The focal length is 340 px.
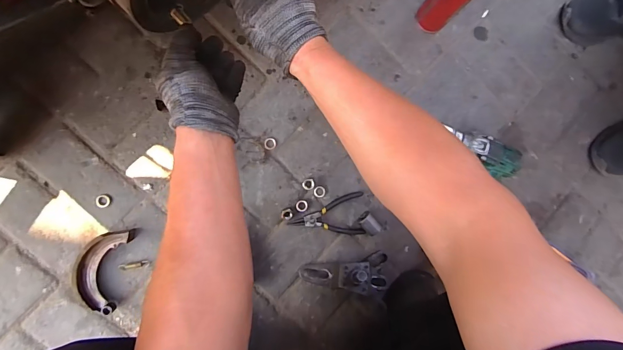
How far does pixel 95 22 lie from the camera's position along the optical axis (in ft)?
1.861

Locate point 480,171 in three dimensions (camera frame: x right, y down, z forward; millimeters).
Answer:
(136, -3, 275)

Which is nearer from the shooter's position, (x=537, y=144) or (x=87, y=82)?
(x=87, y=82)

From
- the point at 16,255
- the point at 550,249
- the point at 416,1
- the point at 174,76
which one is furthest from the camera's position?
the point at 416,1

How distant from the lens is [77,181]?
0.575m

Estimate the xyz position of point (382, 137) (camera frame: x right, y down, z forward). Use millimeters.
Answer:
(61, -32, 294)

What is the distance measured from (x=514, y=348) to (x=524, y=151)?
0.603 m

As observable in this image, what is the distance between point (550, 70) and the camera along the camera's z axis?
71.2cm

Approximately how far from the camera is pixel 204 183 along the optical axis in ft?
1.052

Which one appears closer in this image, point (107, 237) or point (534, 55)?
point (107, 237)

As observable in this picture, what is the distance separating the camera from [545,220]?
27.75 inches

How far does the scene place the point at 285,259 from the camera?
0.630 m

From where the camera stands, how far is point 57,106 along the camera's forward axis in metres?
0.569

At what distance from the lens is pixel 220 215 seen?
1.043 ft

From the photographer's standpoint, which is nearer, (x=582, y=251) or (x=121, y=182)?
(x=121, y=182)

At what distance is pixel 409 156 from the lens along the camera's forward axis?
11.18 inches

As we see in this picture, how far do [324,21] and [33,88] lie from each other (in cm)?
51.6

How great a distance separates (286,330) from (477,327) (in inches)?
18.30

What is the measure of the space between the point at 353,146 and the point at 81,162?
0.497 m

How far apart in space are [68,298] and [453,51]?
837mm

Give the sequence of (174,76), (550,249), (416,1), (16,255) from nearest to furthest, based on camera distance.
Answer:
(550,249), (174,76), (16,255), (416,1)

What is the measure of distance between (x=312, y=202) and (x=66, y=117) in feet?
1.453

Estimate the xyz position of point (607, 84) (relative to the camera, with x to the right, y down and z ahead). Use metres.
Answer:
(0.628, -0.193, 0.724)
